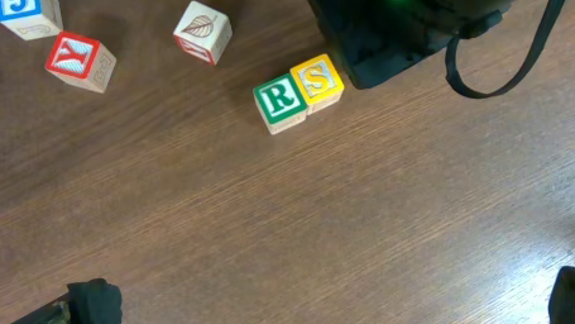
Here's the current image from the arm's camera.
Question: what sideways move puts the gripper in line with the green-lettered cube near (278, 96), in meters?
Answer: Left by 0.031 meters.

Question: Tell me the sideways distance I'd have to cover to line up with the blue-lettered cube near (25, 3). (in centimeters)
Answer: Left by 21.2 centimeters.

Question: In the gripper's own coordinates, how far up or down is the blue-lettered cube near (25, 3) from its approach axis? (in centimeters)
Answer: Up by 4.2 centimeters.

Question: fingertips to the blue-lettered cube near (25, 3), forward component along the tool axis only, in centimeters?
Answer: 23.7 centimeters.

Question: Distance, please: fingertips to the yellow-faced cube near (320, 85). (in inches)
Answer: 8.6 inches.

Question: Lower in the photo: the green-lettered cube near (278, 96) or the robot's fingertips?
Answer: The robot's fingertips.

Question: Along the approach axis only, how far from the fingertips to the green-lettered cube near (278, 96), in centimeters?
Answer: 21.1 centimeters.

